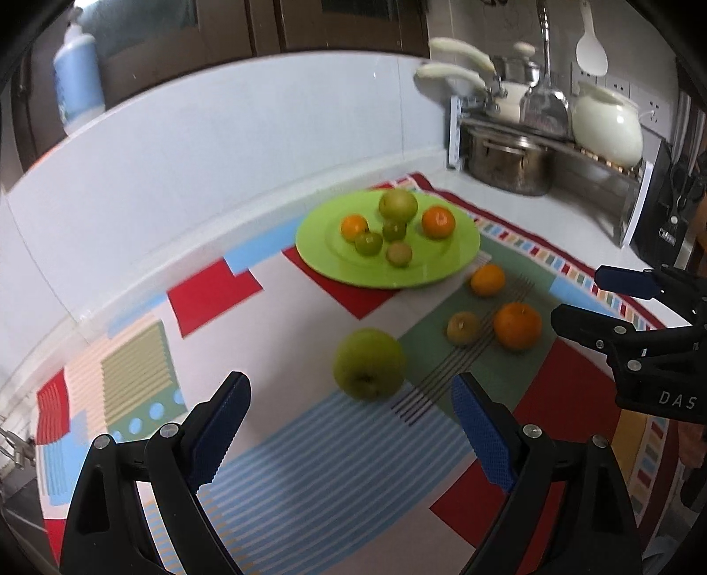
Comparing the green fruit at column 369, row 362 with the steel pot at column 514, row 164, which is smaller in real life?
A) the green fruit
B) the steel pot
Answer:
A
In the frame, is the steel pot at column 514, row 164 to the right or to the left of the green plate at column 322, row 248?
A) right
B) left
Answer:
A
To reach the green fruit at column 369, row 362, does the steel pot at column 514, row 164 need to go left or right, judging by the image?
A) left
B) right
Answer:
A
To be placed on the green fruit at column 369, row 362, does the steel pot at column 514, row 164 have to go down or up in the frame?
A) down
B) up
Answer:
A
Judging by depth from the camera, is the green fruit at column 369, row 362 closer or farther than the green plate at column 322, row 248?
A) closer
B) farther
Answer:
A
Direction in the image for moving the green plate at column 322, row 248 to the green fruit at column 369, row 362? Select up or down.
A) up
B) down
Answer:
B
